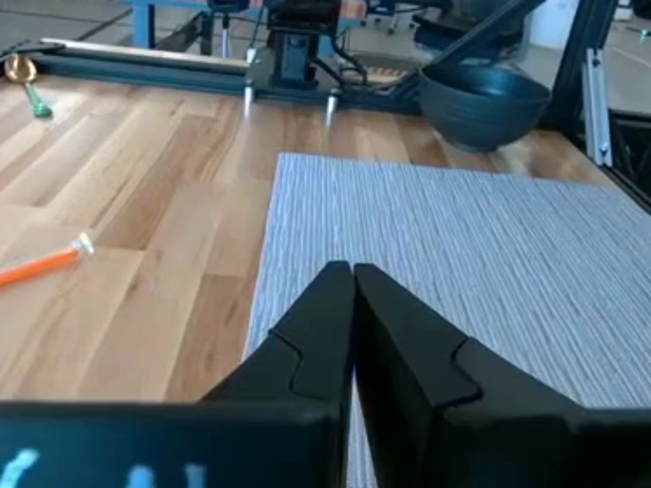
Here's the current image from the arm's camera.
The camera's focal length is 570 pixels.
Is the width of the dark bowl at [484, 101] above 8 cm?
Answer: yes
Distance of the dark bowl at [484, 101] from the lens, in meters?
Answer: roughly 0.602 m
